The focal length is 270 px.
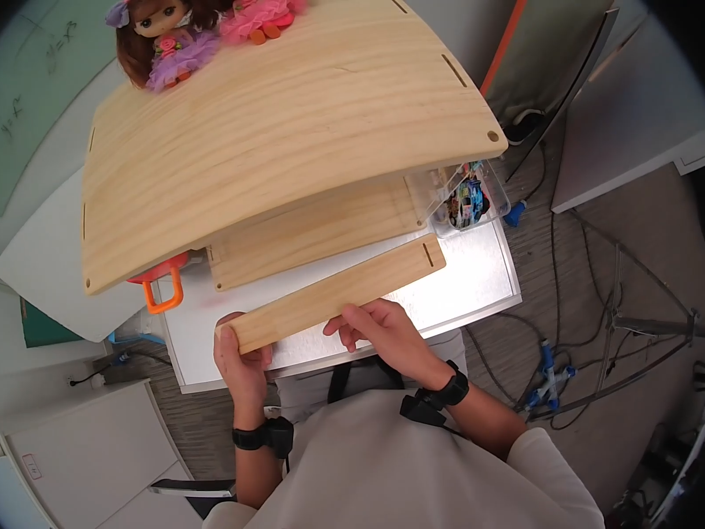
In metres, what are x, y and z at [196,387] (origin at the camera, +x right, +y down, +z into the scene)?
(-0.262, 0.205, 0.368)

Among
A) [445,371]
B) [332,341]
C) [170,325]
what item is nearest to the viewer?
[445,371]

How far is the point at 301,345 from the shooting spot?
367 mm

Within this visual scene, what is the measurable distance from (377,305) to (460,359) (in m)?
0.32

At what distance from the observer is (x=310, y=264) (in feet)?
1.23

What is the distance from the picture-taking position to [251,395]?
299 millimetres

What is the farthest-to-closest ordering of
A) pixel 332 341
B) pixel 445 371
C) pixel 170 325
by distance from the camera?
1. pixel 170 325
2. pixel 332 341
3. pixel 445 371

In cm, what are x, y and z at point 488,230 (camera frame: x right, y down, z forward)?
(20.5, -5.4, 37.1)

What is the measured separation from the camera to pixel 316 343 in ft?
1.21

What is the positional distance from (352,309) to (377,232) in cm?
12.5

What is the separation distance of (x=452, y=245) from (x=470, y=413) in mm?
233

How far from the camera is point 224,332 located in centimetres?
29.0

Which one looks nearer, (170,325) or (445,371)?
(445,371)

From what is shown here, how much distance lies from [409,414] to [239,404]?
0.22 m

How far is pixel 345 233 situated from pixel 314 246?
0.05 metres

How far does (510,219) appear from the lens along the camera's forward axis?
38.88 inches

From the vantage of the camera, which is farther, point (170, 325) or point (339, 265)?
point (170, 325)

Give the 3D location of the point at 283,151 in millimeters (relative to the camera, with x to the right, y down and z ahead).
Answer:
(-37, -62, 136)

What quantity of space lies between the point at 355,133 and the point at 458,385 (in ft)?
0.98

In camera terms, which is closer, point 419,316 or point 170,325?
point 419,316

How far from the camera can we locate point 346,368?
50.4 centimetres

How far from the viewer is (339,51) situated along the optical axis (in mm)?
142

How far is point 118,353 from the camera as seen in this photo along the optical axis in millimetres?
967
